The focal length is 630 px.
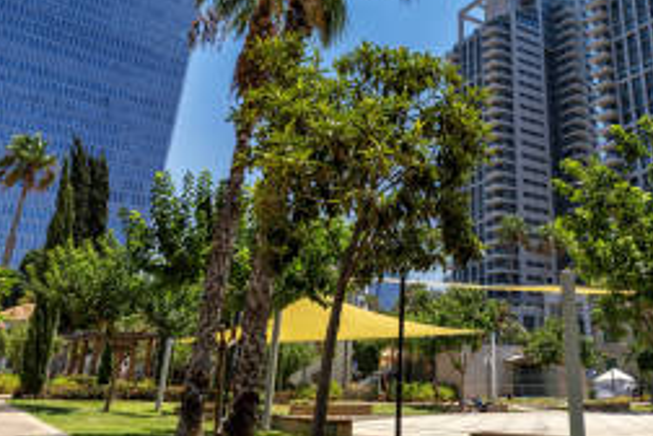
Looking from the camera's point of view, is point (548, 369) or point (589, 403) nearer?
point (589, 403)

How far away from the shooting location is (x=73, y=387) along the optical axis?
34983 mm

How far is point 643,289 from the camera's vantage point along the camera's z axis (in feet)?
34.6

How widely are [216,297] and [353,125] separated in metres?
7.60

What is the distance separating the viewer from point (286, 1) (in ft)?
46.1

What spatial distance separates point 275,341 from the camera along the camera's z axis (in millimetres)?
17307

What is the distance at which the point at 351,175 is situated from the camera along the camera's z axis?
990 centimetres

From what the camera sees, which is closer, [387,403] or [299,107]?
[299,107]

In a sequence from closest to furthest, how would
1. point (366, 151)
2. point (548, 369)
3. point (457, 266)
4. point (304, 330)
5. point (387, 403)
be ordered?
point (366, 151) < point (457, 266) < point (304, 330) < point (387, 403) < point (548, 369)

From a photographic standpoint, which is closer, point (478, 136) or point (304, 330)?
point (478, 136)

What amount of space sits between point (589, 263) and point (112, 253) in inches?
876

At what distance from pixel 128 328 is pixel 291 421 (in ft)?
55.4

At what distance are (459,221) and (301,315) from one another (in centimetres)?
1069

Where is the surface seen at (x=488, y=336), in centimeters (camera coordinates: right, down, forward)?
(1409, 975, 5354)

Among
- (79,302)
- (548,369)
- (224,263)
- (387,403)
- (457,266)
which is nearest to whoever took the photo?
(457,266)

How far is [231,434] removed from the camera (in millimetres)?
12275

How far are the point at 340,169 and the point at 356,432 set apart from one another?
41.5 feet

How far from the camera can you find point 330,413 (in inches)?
898

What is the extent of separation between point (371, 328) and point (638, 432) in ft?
30.2

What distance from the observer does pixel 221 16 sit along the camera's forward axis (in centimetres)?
1688

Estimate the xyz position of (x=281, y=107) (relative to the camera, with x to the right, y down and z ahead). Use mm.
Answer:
(-639, -1771, 9938)

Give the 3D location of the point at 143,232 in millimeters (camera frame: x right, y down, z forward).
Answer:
(-5336, 263, 20541)

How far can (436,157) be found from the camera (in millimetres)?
9947
